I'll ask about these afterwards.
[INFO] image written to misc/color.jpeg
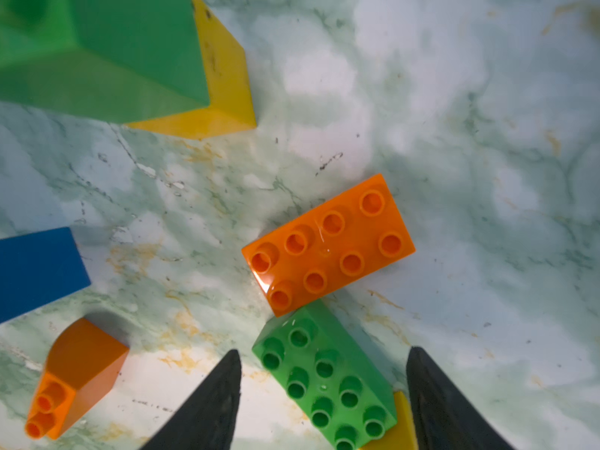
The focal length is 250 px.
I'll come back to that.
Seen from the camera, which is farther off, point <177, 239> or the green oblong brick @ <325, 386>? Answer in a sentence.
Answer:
I'd go with point <177, 239>.
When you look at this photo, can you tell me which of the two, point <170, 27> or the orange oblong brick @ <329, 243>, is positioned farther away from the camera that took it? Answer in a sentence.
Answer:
The farther one is the orange oblong brick @ <329, 243>.
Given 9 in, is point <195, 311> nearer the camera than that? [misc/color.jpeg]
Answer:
Yes.
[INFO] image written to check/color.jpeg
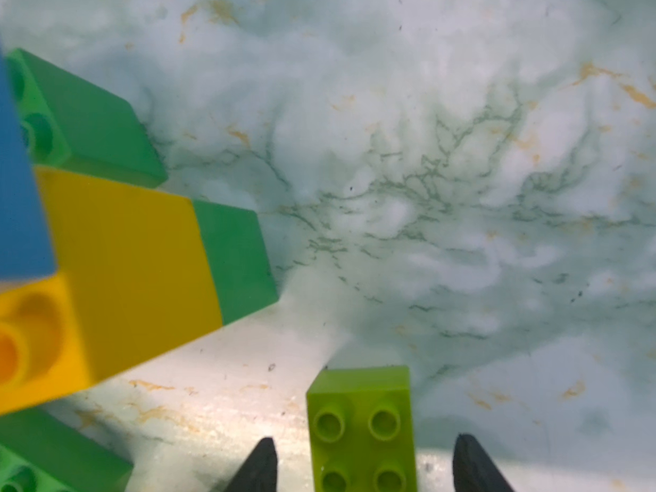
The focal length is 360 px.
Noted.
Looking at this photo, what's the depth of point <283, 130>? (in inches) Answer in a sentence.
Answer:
Its depth is about 5.0 in.
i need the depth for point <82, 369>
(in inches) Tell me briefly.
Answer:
Maybe 2.1 in.
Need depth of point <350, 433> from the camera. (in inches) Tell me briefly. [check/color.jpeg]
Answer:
Estimated at 3.5 in.
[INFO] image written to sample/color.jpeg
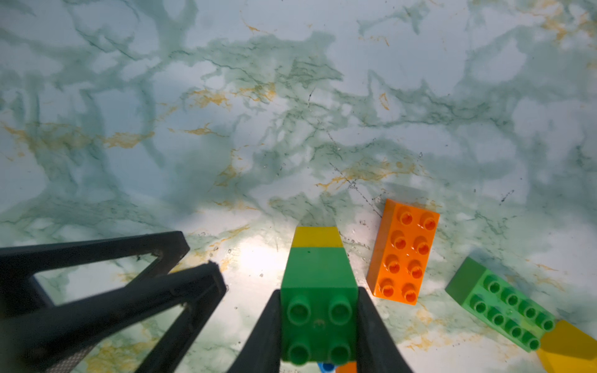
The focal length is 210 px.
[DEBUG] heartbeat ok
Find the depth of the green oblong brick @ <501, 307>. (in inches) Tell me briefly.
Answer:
5.9 in, roughly.
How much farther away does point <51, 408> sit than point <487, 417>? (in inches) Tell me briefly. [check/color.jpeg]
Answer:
Looks like 1.3 in.
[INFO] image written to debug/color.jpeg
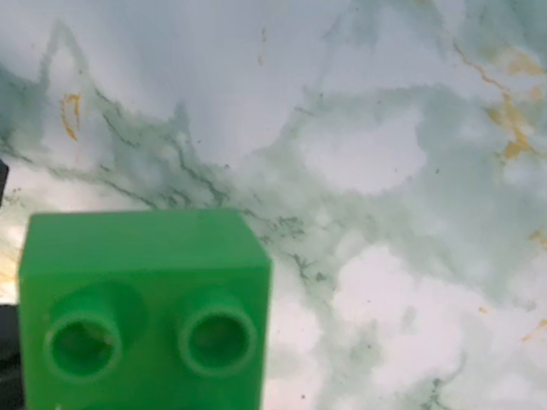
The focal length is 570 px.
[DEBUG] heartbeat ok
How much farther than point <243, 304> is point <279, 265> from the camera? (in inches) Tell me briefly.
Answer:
Close to 4.5 in.
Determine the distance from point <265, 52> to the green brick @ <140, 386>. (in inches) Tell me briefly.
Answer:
About 4.5 in.
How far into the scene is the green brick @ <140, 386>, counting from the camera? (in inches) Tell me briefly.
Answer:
Close to 2.8 in.
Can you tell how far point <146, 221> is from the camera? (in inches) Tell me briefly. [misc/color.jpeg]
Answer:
Estimated at 5.3 in.
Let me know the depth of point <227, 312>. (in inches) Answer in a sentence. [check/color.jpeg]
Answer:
It's roughly 3.7 in from the lens.
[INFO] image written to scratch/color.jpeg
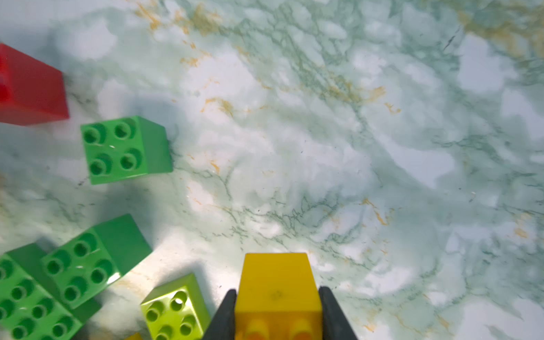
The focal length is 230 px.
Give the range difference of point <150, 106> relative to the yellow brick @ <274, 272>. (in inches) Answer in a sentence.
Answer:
Point <150, 106> sits 2.5 in further back.
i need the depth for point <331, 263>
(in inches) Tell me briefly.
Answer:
Depth: 7.0 in.
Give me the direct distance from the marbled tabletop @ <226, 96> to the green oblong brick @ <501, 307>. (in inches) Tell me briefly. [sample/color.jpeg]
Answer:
9.7 in
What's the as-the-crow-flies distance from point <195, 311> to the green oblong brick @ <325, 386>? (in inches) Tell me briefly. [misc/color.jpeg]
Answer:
~3.0 in
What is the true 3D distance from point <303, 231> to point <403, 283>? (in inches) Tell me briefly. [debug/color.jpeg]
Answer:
Close to 1.6 in.
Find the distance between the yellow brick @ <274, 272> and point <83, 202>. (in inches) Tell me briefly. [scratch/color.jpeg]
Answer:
Roughly 5.9 in.
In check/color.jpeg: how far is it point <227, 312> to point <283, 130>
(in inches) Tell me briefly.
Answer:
Best guess: 2.5 in.
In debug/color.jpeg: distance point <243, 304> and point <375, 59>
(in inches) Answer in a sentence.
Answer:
I get 4.7 in.
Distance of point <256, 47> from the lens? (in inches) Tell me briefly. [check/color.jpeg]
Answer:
Around 5.1 in.
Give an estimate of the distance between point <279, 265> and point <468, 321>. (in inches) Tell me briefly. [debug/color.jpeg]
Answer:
roughly 2.8 in
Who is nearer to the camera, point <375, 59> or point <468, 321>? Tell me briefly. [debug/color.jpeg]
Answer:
Point <375, 59>, I think.
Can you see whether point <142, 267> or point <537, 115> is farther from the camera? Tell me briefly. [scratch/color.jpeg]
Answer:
Point <537, 115>.
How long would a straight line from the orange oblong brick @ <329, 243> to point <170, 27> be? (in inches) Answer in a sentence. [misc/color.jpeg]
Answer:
That's roughly 3.0 in.
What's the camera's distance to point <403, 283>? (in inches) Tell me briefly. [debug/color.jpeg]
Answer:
8.0 in, roughly.
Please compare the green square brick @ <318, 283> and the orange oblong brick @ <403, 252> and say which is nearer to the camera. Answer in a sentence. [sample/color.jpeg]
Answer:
The green square brick is closer.
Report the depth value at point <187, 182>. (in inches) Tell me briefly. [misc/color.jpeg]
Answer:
5.0 in or so.
